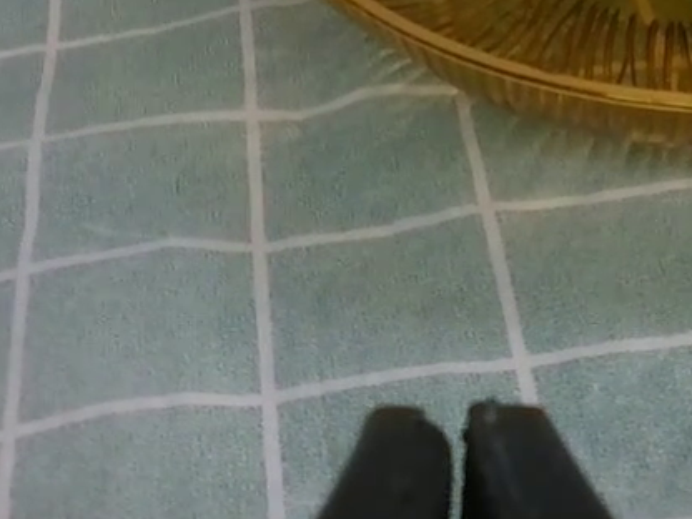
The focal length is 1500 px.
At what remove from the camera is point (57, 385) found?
0.289 meters

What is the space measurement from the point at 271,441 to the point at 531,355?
1.98 inches

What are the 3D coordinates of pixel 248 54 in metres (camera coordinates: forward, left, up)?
(0.352, 0.023, 0.048)

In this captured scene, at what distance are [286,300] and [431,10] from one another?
94 mm

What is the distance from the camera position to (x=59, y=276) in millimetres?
308

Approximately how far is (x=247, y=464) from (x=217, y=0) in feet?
0.462

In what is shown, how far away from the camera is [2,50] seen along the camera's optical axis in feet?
1.196

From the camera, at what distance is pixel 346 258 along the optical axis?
0.994 ft

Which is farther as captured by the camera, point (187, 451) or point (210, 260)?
point (210, 260)

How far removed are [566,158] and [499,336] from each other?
5.1 centimetres

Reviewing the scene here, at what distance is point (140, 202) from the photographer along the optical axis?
32.1 cm

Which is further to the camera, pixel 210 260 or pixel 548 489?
pixel 210 260

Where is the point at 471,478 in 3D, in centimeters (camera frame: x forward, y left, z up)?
(10.4, -0.9, -1.5)

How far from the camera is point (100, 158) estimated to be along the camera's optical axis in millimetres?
332

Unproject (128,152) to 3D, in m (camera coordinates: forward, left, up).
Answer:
(0.333, 0.048, 0.024)

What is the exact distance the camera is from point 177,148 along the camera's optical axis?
0.332 m

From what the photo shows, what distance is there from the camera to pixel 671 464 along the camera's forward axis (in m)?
0.261

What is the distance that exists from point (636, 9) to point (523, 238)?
0.079 metres

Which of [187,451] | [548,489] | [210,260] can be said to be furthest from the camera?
[210,260]

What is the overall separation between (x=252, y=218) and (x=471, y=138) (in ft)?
0.166

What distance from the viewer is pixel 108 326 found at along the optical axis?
11.71 inches

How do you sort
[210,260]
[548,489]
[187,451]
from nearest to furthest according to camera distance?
[548,489] < [187,451] < [210,260]
